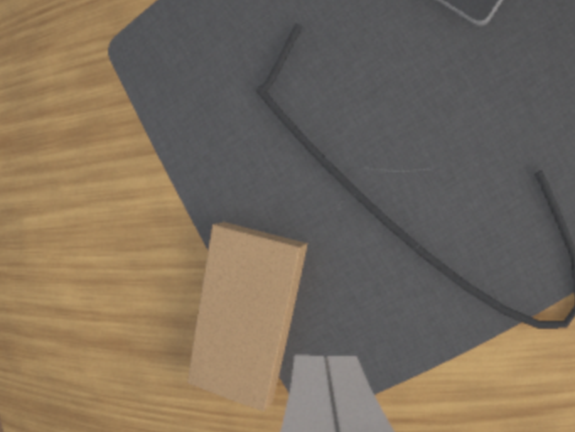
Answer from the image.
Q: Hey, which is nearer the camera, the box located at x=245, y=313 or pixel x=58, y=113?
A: box located at x=245, y=313
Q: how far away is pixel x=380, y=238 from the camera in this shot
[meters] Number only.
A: 0.343
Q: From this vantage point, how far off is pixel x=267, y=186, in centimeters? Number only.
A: 36.5
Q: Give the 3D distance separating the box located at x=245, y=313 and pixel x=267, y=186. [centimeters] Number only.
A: 9.6
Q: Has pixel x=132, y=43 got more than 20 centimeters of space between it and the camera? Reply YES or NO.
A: YES
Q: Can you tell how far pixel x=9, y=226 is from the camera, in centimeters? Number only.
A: 45.6
